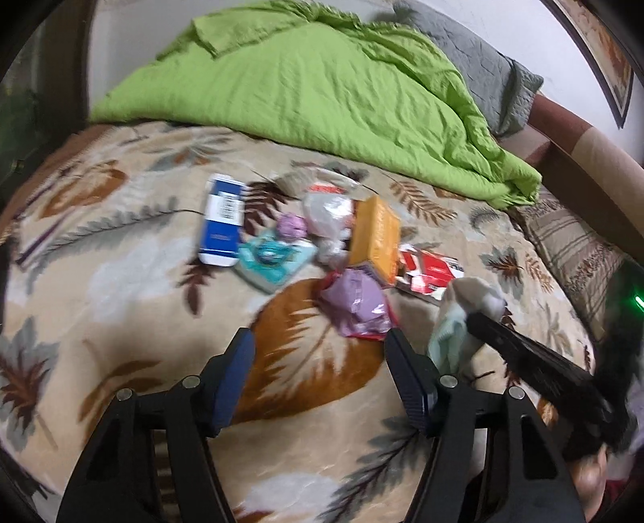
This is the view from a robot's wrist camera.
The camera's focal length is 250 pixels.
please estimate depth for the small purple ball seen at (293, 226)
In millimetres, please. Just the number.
236
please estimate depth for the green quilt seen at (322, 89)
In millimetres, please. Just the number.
450
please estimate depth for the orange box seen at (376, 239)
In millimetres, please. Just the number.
234
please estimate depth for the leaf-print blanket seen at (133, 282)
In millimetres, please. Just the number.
177
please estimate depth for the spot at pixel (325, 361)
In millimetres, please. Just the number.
185
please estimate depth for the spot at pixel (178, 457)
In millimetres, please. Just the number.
40
